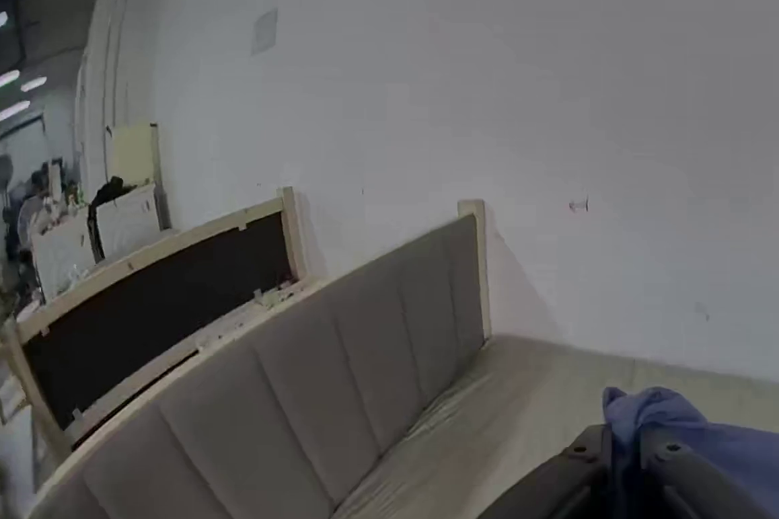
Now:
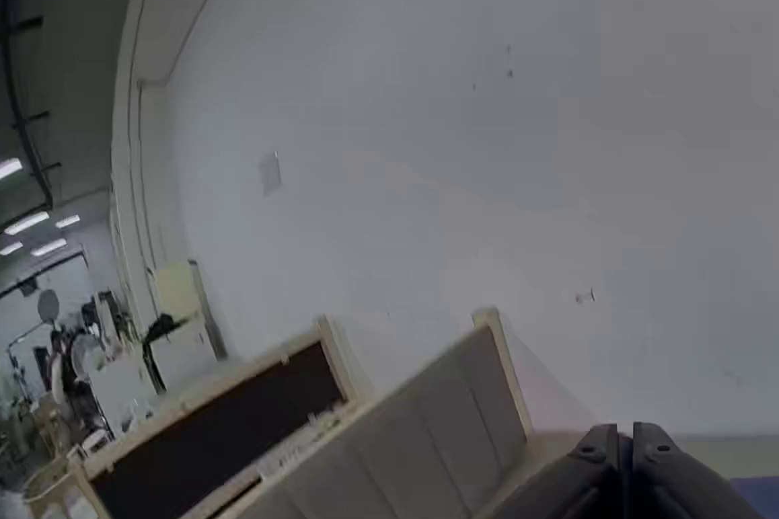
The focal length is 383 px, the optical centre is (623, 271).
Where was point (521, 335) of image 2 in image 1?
[502, 232]
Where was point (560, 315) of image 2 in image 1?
[548, 218]
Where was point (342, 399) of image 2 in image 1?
[292, 278]
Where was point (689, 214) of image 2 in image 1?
[698, 149]
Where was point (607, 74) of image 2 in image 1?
[656, 4]
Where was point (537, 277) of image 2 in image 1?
[534, 176]
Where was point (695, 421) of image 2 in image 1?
[653, 347]
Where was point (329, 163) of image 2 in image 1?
[337, 27]
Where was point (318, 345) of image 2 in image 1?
[278, 215]
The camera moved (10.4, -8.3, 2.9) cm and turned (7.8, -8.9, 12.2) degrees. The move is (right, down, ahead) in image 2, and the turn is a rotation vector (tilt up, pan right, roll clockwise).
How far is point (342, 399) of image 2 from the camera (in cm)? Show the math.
In image 1: (292, 278)
Lens distortion: too large to triangulate
Depth ~ 127.4 cm
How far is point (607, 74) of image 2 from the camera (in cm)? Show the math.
In image 1: (656, 4)
Lens distortion: too large to triangulate
Depth ~ 72.8 cm
